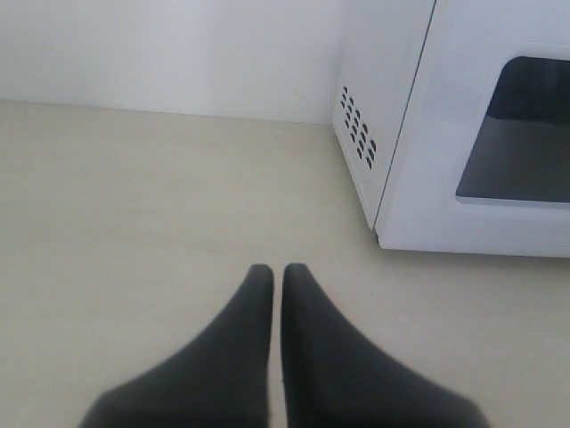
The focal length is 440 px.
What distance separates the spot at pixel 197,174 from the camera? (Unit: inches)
21.3 inches.
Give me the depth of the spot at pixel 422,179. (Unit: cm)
37.4 centimeters.
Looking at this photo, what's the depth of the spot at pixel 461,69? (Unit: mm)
321 millimeters.
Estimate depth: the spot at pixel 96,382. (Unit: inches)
11.7 inches.
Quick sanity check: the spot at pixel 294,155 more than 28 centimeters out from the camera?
Yes.
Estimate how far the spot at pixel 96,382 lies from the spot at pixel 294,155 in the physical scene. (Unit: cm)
38.6 centimeters.
